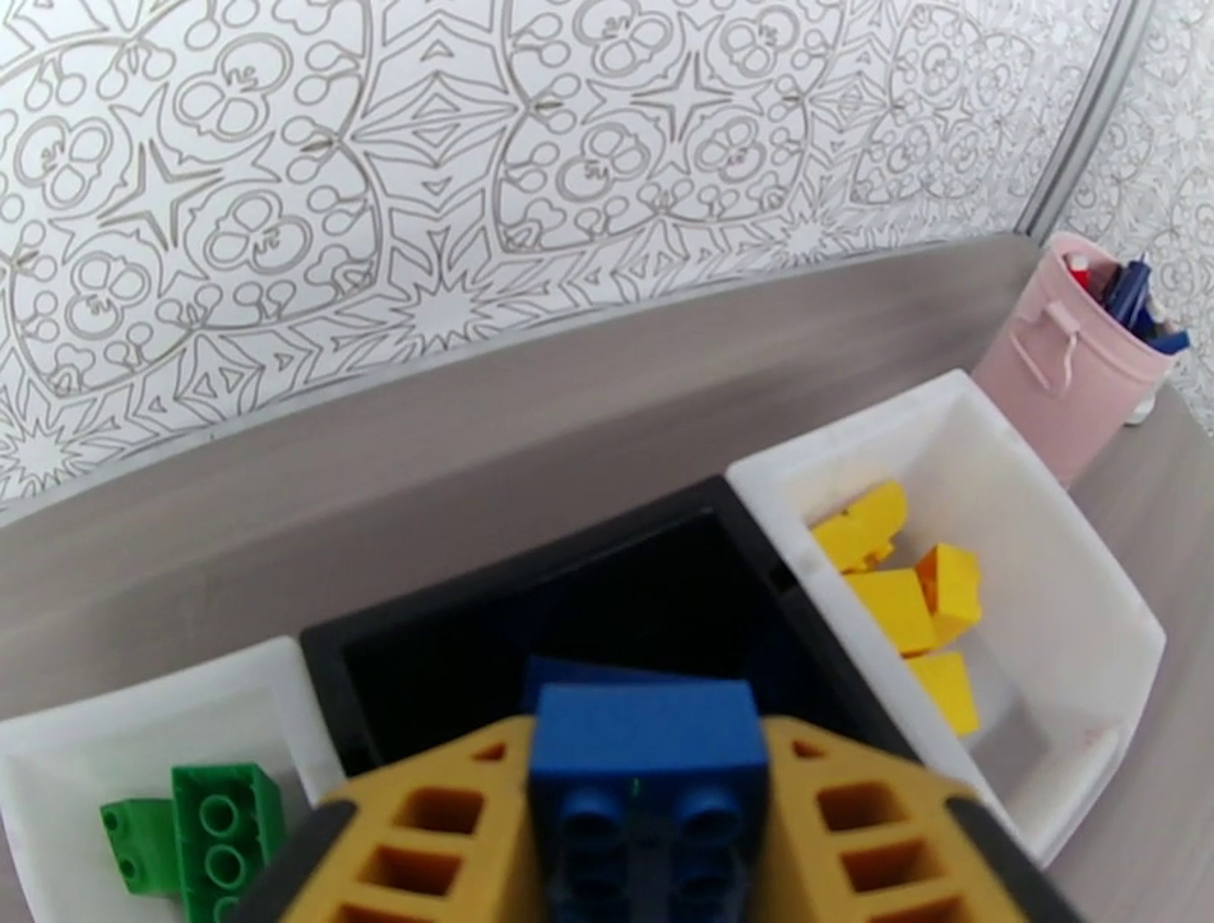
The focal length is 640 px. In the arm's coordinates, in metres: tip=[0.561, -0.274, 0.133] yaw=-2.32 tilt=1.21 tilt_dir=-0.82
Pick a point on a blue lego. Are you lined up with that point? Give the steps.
Blue lego: pixel (645, 796)
Going straight down, the gripper lands at: (653, 752)
Gap right in the picture ≈ -0.005 m
Gap up in the picture ≈ -0.010 m
Picture right, in the arm's axes = (cos(yaw), sin(yaw)) = (cos(-2.32), sin(-2.32)) = (-0.681, -0.732)
Picture up, in the arm's axes = (-sin(yaw), cos(yaw)) = (0.732, -0.681)
Move = gap right · picture right + gap up · picture up = -0.005 · (-0.681, -0.732) + (-0.010) · (0.732, -0.681) = (-0.004, 0.010) m
New position = tip + move = (0.561, -0.274) + (-0.004, 0.010) = (0.557, -0.264) m
Length of the move = √((-0.004)² + 0.010²) = 0.011 m
Lined up (within 0.02 m)? 0.011 < 0.02, so yes
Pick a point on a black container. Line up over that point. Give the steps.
Black container: pixel (507, 588)
Going straight down, the gripper lands at: (653, 752)
Gap right in the picture ≈ -0.027 m
Gap up in the picture ≈ 0.046 m
Picture right, in the arm's axes = (cos(yaw), sin(yaw)) = (cos(-2.32), sin(-2.32)) = (-0.681, -0.732)
Picture up, in the arm's axes = (-sin(yaw), cos(yaw)) = (0.732, -0.681)
Move = gap right · picture right + gap up · picture up = -0.027 · (-0.681, -0.732) + 0.046 · (0.732, -0.681) = (0.052, -0.012) m
New position = tip + move = (0.561, -0.274) + (0.052, -0.012) = (0.613, -0.286) m
Length of the move = √(0.052² + (-0.012)²) = 0.053 m
Lined up before the move (within 0.02 m)? 0.053 ≥ 0.02, so no
